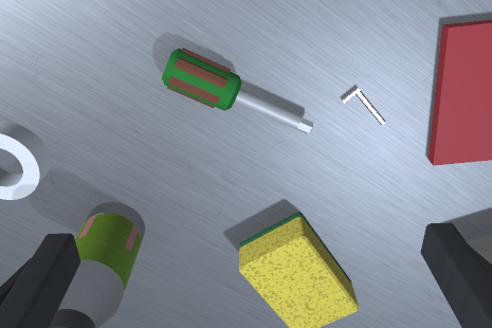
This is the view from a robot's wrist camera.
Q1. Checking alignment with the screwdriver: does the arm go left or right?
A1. left

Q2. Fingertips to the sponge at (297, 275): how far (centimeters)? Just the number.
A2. 22.5

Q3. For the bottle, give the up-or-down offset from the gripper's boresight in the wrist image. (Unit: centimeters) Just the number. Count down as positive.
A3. 11.5

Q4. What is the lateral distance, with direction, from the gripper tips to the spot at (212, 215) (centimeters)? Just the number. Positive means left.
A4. 2.9

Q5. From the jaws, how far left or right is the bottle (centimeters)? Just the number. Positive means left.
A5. 9.8

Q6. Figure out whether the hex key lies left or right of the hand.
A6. right

